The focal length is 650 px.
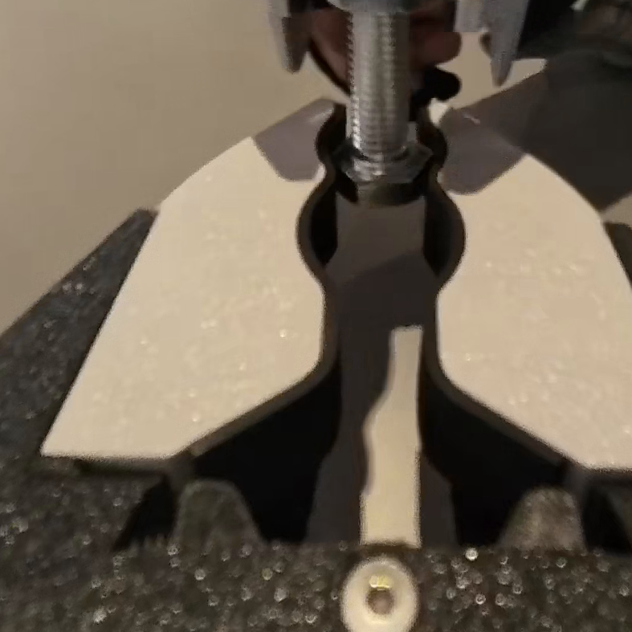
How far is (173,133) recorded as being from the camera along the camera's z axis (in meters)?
0.294

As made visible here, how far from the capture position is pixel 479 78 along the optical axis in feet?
1.004

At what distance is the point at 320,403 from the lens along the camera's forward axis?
76 mm

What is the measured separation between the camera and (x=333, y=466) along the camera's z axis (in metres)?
0.209

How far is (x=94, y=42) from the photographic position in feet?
1.108

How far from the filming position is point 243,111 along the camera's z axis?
0.301 m

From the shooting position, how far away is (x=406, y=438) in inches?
8.36
